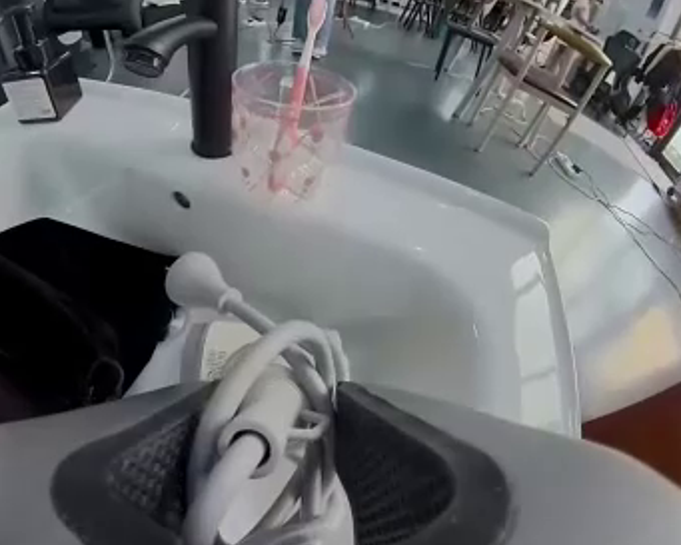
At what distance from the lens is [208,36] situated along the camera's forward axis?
0.523 ft

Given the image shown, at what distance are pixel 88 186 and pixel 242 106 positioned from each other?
0.221 m

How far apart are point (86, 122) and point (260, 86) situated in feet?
0.724

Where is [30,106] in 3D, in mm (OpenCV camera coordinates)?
(-340, -180, 199)

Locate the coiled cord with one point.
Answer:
[294,366]

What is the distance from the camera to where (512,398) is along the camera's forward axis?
187 mm

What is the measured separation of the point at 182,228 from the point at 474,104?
6.186ft

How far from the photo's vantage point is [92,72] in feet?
3.356

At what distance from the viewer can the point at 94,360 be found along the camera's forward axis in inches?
5.66

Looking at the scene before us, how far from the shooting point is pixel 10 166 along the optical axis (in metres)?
0.211

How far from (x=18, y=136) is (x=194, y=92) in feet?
0.830

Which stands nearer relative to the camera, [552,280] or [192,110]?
[192,110]

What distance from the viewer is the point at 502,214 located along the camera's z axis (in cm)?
28.6

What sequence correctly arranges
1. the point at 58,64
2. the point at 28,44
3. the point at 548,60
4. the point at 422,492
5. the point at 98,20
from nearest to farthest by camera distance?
the point at 422,492 → the point at 28,44 → the point at 58,64 → the point at 98,20 → the point at 548,60

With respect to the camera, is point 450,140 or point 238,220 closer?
point 238,220

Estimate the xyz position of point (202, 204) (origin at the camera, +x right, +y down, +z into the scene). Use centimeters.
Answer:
(-11.9, -5.8, 23.9)

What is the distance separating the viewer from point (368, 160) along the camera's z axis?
280 millimetres

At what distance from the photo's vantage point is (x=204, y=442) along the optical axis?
0.286ft
